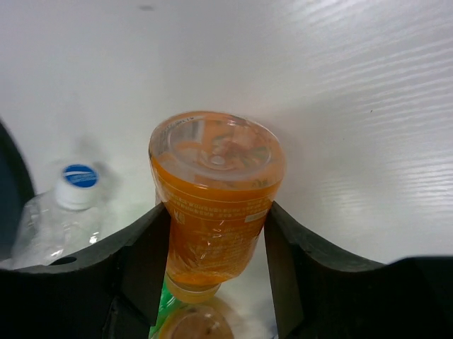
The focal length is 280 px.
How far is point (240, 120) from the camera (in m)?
0.179
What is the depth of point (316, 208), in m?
0.195
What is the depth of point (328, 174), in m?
0.183
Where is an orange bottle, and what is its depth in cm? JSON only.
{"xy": [217, 162], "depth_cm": 12.9}
